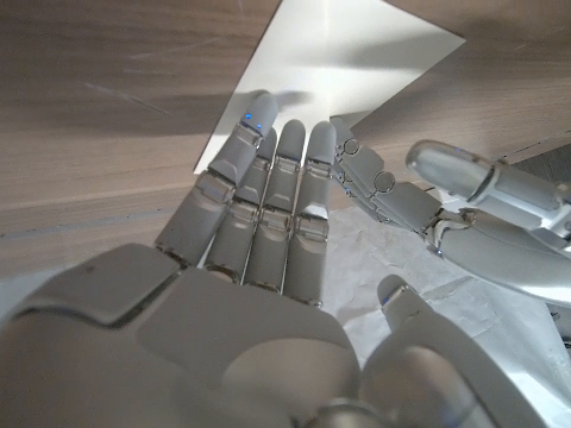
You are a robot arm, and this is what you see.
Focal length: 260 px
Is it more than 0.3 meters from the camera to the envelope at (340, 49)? No
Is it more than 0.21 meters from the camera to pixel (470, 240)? No
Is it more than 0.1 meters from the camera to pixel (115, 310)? No
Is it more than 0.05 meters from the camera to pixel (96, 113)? Yes
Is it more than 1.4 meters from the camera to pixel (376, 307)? No
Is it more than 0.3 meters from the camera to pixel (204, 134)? No
